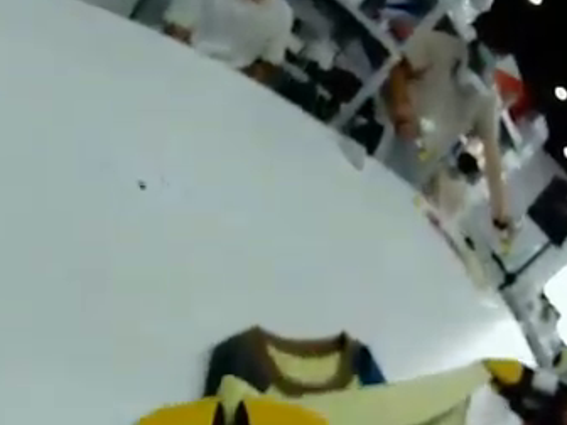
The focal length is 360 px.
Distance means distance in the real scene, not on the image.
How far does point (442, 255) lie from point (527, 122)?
13.716 feet

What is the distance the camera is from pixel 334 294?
17.36 inches

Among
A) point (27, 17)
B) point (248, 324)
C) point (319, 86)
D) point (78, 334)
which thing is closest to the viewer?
point (78, 334)

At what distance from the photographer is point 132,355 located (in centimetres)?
20.6

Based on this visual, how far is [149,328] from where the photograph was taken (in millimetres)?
230

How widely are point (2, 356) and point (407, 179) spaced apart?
1.602 m

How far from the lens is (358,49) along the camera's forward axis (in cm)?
277.2

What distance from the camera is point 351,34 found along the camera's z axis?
266.1cm

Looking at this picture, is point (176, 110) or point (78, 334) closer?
point (78, 334)

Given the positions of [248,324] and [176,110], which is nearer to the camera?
[248,324]

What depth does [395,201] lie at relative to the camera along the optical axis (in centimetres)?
110.5

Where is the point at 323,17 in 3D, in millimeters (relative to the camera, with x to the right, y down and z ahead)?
(353, -1509, 2486)

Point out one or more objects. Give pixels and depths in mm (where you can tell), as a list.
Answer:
- white table [19, 206]: 215 mm
- pale yellow garment [412, 417]
- brown collar [291, 343]: 311 mm
- white shirt [230, 5]: 1217 mm

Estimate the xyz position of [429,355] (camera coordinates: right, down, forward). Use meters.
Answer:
(0.249, 0.226, 0.524)

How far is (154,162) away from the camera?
1.228 feet

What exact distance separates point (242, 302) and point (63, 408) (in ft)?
0.618

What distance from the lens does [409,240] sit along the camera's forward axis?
89.5 centimetres

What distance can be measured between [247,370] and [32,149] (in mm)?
266
